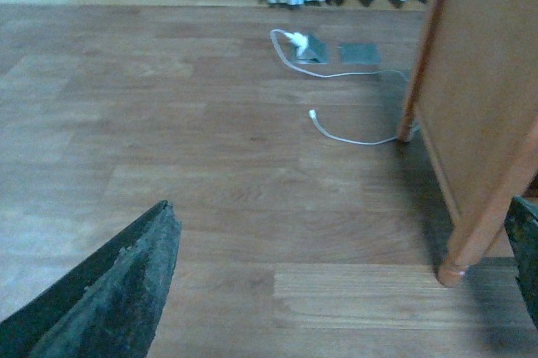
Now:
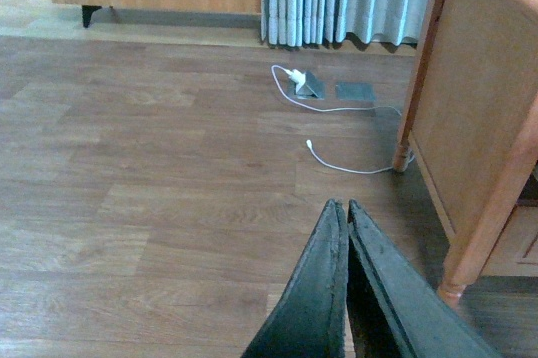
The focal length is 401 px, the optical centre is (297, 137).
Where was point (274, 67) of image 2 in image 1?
[274, 31]
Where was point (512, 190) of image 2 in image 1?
[520, 183]
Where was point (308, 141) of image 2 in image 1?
[311, 111]
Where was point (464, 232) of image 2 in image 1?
[469, 216]
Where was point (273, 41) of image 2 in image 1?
out of view
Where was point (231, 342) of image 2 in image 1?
[241, 322]
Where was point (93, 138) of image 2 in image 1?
[93, 115]
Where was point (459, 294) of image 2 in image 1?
[462, 272]
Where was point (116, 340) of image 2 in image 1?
hidden
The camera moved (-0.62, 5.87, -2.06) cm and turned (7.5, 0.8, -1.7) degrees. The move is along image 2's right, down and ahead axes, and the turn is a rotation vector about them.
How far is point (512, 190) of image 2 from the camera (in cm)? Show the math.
In image 1: (520, 183)
Lens distortion: small
Corrected for the turn = (520, 183) rotated by (-7.5, -0.8, 1.7) degrees = (516, 243)
Disparity in y = 243 - 190 = 53 px
Pixels from centre = 243 - 137 = 106 px
Depth = (focal length · move down - pixels from centre · move ahead) / disparity = (401 · 5.87 - 106 · (-2.06)) / 53 = (2353.87 - (-218.36)) / 53 = 2572.23 / 53 = 48.5 cm
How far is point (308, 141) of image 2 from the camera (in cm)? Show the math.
In image 1: (311, 111)
Lens distortion: small
Corrected for the turn = (311, 111) rotated by (-7.5, -0.8, 1.7) degrees = (305, 164)
Disparity in y = 164 - 141 = 23 px
Pixels from centre = 164 - 137 = 27 px
Depth = (focal length · move down - pixels from centre · move ahead) / disparity = (401 · 5.87 - 27 · (-2.06)) / 23 = (2353.87 - (-55.62)) / 23 = 2409.49 / 23 = 104.8 cm
